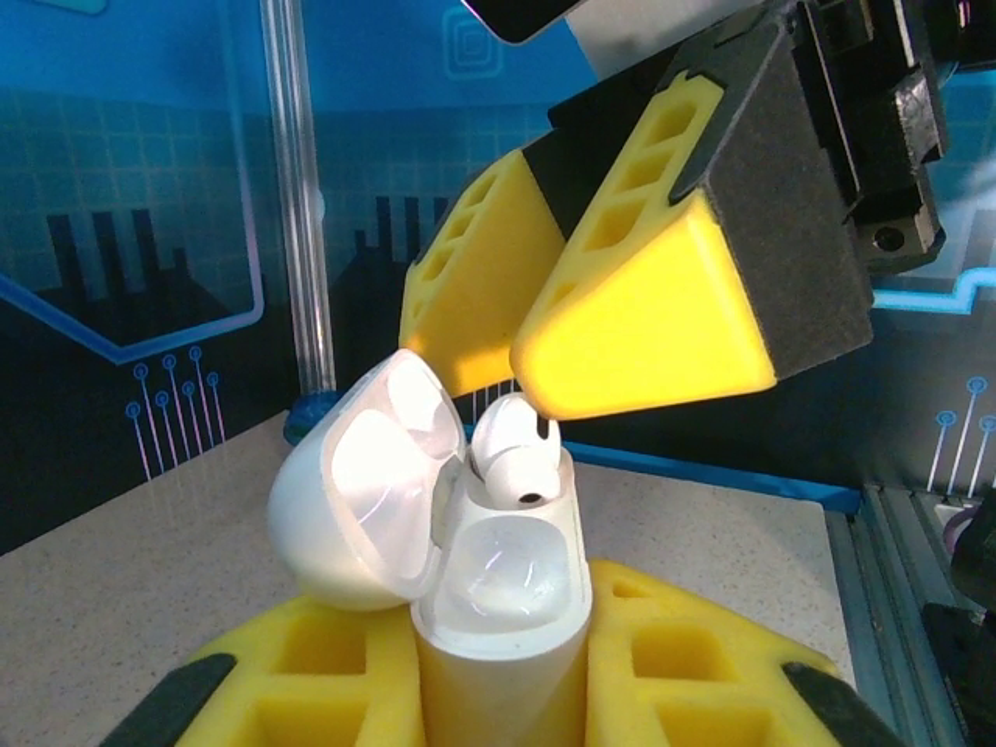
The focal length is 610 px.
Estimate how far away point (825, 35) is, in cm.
11.1
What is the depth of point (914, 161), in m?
0.113
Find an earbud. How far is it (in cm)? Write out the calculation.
Pixel: (514, 444)
Endpoints: (472, 457), (560, 445)
Apparent span = √((560 − 472)² + (457 − 445)²) = 89 px
True span ≈ 1.3 cm
Depth = focal length × true span ÷ apparent span = 610 × 1.3 ÷ 89 = 8.9 cm
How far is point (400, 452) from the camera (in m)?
0.081
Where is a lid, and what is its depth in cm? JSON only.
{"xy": [350, 498], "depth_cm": 7.1}
